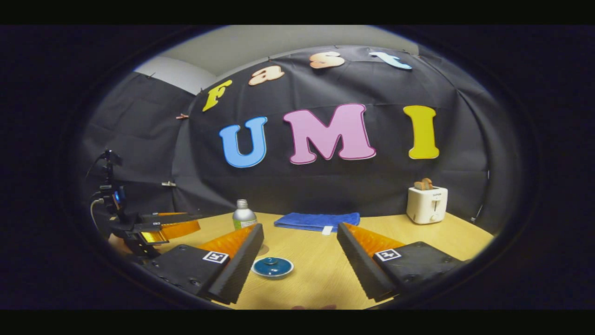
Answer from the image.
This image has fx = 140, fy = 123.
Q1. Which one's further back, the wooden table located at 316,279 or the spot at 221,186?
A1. spot at 221,186

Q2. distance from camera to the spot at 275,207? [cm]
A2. 70.8

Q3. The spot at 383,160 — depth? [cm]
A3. 46.5

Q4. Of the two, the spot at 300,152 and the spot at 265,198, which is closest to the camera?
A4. spot at 300,152

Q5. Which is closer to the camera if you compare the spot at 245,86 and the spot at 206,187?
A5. spot at 245,86

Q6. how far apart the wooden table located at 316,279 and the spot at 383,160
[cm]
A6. 50.1

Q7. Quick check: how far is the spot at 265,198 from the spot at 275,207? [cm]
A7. 7.5

